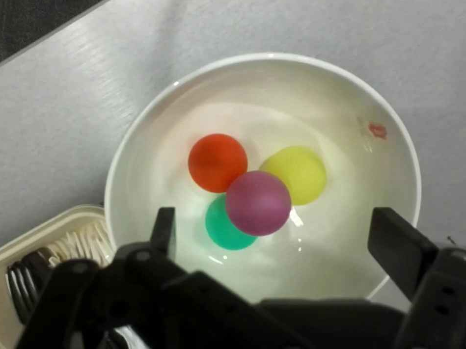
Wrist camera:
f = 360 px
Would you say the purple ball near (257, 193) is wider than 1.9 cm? Yes
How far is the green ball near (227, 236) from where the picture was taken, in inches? It's roughly 10.3 in from the lens.
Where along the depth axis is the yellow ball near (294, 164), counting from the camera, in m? The yellow ball near (294, 164) sits about 0.251 m away.
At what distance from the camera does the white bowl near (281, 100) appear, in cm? 23.6 cm, roughly.
